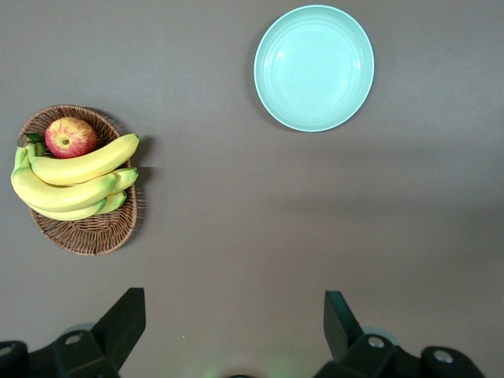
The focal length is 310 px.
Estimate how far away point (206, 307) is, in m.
0.64
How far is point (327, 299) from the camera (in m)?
0.14
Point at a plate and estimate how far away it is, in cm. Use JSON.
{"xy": [313, 63], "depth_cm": 51.9}
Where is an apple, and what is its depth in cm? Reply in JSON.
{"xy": [71, 137], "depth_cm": 49.3}
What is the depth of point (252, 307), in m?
0.64
